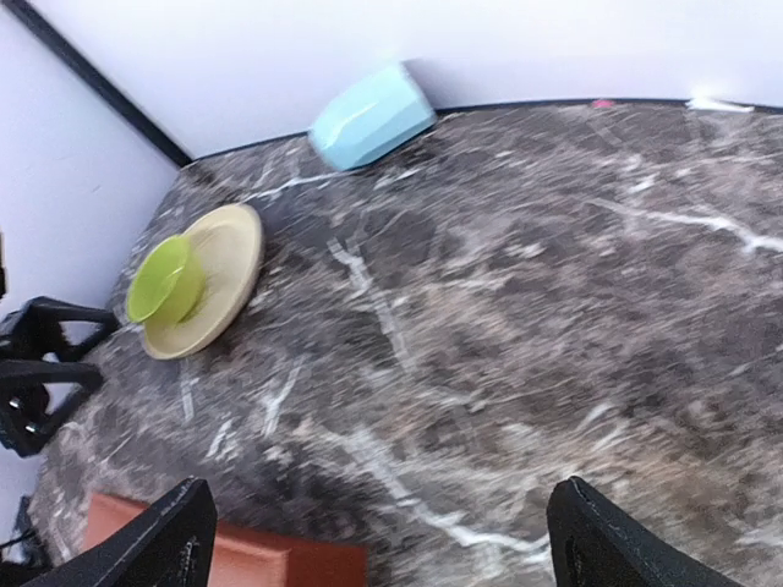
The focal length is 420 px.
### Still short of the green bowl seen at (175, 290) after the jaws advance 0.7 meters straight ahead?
no

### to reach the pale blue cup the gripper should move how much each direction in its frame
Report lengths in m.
0.002 to the right, 0.085 up, 0.347 forward

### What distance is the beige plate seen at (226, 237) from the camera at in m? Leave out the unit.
0.478

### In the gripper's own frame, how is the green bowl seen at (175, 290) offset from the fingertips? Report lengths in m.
0.219 to the left, 0.085 down, 0.308 forward

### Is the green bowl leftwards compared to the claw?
yes

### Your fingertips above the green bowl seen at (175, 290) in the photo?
no

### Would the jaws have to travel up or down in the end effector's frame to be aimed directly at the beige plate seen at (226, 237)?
down

